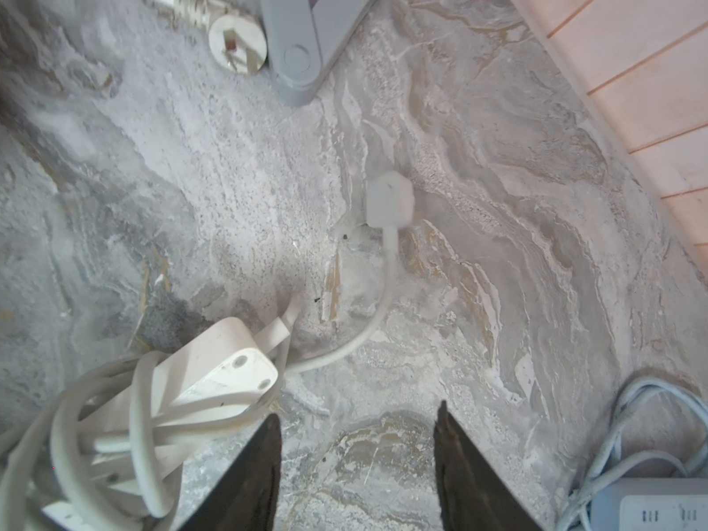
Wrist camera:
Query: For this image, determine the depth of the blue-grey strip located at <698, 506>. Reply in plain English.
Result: The blue-grey strip located at <698, 506> lies at roughly 247 mm from the camera.
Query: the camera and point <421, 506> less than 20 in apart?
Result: Yes.
